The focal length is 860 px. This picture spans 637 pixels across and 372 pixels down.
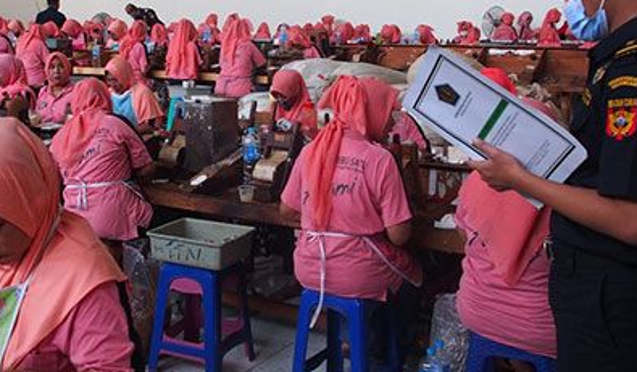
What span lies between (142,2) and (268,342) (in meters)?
16.4

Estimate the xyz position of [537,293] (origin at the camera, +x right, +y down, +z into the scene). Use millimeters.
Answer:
(648, 321, 2580)

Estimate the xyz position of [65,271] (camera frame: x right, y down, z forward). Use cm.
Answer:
(-43, 14, 142)

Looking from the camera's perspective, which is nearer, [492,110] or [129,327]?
[129,327]

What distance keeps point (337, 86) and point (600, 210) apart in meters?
1.81

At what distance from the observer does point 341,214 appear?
3.14 metres

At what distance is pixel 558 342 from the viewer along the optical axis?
1788 millimetres

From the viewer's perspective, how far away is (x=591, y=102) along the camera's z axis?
1.73 metres

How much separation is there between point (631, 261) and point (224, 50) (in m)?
7.79

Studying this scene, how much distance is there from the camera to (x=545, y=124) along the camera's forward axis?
1.71 m

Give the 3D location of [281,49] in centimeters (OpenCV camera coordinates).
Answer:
(-44, -160, 1002)

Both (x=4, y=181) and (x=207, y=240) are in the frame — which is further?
(x=207, y=240)

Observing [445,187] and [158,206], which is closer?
[445,187]

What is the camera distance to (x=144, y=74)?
30.9ft

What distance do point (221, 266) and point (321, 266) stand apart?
438mm

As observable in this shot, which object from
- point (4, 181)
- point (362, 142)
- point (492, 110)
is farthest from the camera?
point (362, 142)

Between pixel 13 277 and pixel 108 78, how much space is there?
5876 mm

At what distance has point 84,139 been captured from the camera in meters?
4.01

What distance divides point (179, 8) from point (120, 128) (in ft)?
49.6

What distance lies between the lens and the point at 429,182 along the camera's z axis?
3718mm

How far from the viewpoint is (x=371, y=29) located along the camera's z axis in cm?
1621

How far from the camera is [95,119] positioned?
407cm

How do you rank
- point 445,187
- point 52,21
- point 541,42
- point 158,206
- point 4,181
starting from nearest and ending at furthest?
point 4,181 < point 445,187 < point 158,206 < point 541,42 < point 52,21
